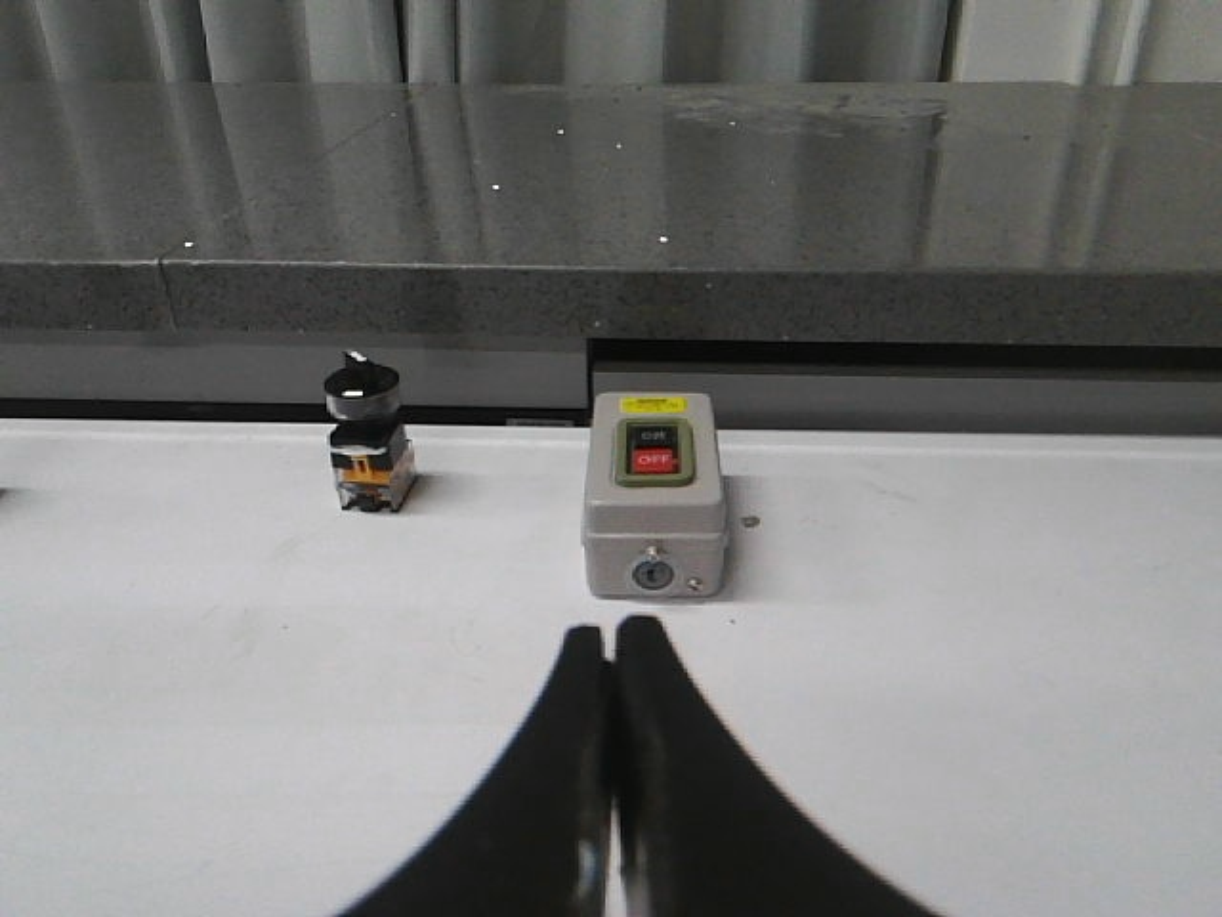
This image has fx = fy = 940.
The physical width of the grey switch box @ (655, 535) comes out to 5.6 cm.
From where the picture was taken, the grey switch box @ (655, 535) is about 37.7 cm away.
